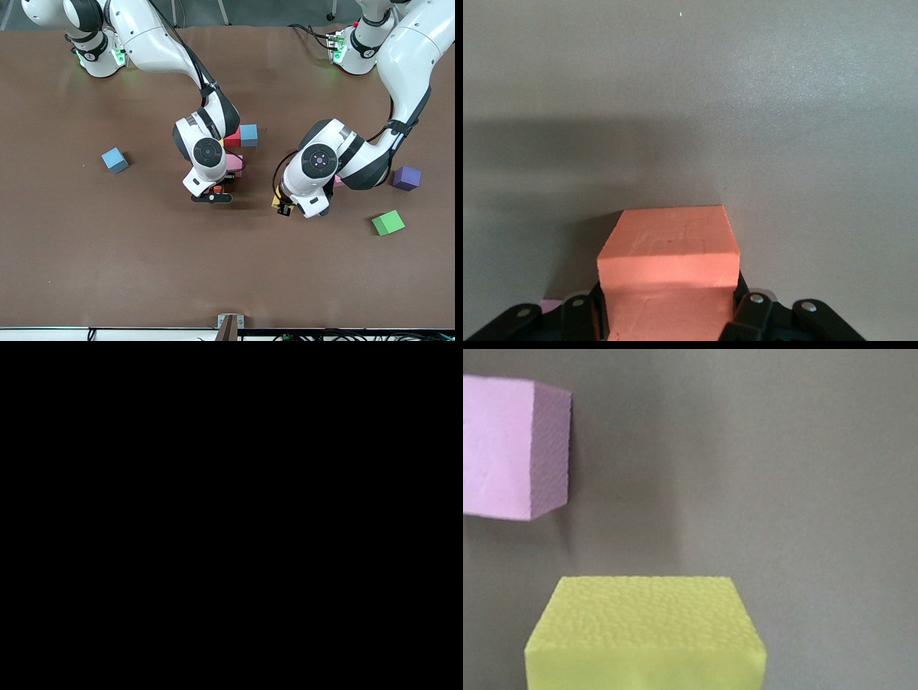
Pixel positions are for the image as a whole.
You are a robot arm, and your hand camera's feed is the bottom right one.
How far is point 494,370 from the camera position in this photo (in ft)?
0.88

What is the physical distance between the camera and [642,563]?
28.3 cm

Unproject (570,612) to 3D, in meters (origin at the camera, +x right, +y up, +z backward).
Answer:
(-0.034, -0.027, -0.139)

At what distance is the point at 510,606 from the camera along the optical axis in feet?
0.95

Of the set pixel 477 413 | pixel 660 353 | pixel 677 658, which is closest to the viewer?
pixel 677 658

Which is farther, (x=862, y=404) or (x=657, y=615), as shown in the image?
(x=862, y=404)

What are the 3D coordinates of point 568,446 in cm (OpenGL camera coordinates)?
(-6.7, 4.0, -27.1)

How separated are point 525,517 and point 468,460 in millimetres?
35

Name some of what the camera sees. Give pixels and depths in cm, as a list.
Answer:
- pink block (479, 444): 21.5 cm
- yellow block (644, 680): 12.3 cm

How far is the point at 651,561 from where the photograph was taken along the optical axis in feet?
0.93

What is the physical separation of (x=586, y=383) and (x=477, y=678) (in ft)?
0.62

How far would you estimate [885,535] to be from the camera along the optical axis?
27.7 centimetres

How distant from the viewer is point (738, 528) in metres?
0.28

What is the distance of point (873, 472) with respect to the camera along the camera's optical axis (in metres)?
0.27

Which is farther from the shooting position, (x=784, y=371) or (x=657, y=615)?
(x=784, y=371)

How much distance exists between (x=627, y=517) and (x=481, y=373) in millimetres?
111

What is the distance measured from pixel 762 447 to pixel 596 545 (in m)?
0.11

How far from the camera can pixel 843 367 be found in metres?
0.26
